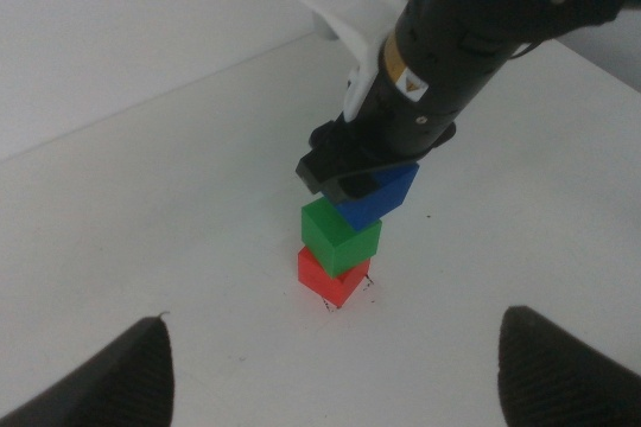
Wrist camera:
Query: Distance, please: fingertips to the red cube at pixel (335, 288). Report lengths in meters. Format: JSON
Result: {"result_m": 0.383}
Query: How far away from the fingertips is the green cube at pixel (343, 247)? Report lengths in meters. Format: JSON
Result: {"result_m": 0.327}
